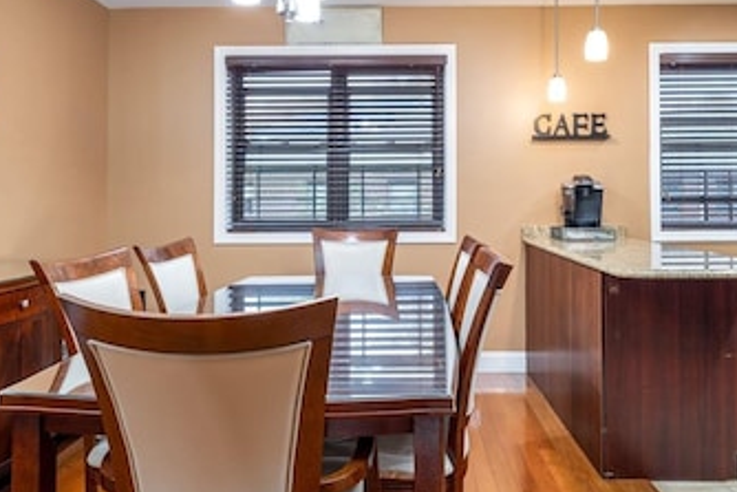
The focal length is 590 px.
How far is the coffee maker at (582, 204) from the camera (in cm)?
377.7
